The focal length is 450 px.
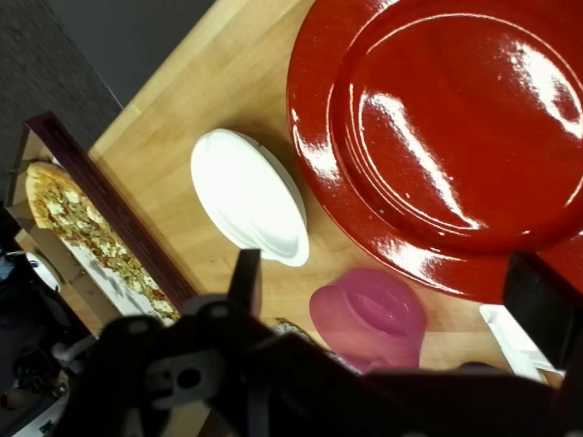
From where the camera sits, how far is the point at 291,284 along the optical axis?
0.535 metres

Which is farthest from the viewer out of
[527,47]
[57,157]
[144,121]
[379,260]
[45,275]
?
[45,275]

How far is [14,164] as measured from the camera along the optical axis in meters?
0.814

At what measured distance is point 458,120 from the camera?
291 millimetres

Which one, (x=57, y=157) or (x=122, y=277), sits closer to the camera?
(x=57, y=157)

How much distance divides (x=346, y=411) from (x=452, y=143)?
0.866 ft

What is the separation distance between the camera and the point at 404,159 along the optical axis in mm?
333

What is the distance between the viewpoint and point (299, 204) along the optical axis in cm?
42.0

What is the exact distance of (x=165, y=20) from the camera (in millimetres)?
1633

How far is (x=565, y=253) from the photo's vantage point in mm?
277

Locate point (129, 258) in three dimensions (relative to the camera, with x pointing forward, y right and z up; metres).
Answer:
(0.773, -0.278, -0.070)

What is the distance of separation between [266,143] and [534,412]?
1.206 feet

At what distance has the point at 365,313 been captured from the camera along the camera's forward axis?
473mm

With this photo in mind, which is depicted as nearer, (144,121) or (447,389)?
(447,389)

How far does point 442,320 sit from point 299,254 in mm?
149

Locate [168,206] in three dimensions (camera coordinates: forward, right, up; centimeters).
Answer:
(62.0, -16.9, 1.7)

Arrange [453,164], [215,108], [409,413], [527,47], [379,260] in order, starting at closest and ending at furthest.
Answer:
[409,413] → [527,47] → [453,164] → [379,260] → [215,108]

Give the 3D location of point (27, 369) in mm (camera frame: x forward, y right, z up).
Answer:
(4038, -2352, -1352)

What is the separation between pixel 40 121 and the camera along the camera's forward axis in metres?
0.665

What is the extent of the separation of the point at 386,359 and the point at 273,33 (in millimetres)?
331

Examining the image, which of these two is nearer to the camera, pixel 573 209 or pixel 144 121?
pixel 573 209

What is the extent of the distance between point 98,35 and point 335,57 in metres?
1.974

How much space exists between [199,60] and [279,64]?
98 millimetres
